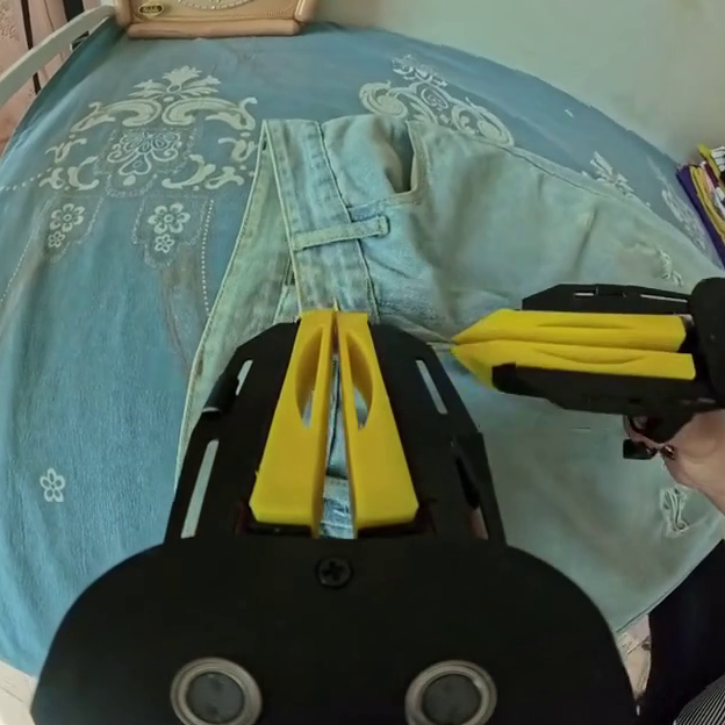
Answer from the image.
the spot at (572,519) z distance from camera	0.206 meters
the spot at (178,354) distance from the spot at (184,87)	0.350 meters
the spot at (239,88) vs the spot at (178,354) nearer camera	the spot at (178,354)
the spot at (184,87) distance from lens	0.268 meters
